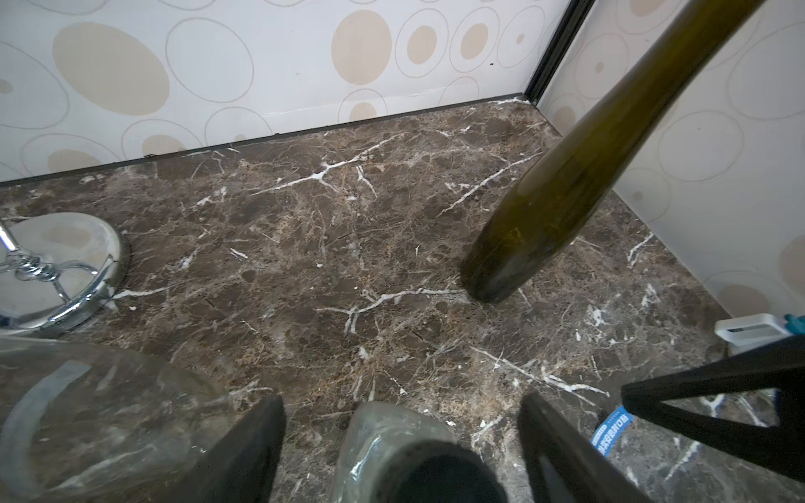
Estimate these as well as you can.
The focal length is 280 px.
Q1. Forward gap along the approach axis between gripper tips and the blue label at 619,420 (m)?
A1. Around 0.140m

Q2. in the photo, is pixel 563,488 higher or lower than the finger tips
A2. Lower

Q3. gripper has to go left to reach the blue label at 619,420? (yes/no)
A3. No

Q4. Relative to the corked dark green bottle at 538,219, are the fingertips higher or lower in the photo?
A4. Lower

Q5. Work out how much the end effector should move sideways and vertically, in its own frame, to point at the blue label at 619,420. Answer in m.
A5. Right: 0.249m / down: 0.216m

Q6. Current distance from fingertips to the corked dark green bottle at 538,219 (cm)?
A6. Around 21.1cm

